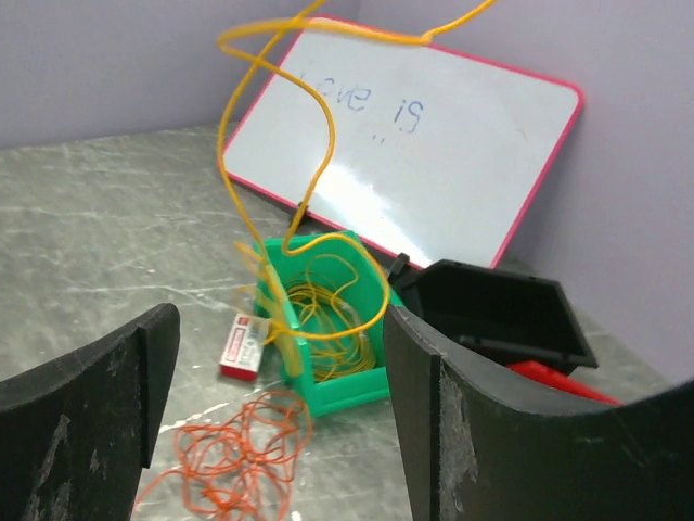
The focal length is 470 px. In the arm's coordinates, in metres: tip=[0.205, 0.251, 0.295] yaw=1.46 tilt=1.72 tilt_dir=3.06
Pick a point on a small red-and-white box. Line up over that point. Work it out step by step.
Small red-and-white box: pixel (240, 363)
Spot straight below the gripper: below the picture
Error right in the picture ≈ -0.001 m
Error up in the picture ≈ 0.180 m
Picture right, in the arm's axes = (cos(yaw), sin(yaw)) = (cos(1.46), sin(1.46)) = (0.111, 0.994)
Picture up, in the arm's axes = (-sin(yaw), cos(yaw)) = (-0.994, 0.111)
Move = error right · picture right + error up · picture up = -0.001 · (0.111, 0.994) + 0.180 · (-0.994, 0.111) = (-0.179, 0.019) m
New position = tip + move = (0.205, 0.251) + (-0.179, 0.019) = (0.026, 0.270) m
Length of the move = √((-0.179)² + 0.019²) = 0.180 m
Lined up already (within 0.02 m)? 0.180 ≥ 0.02, so no
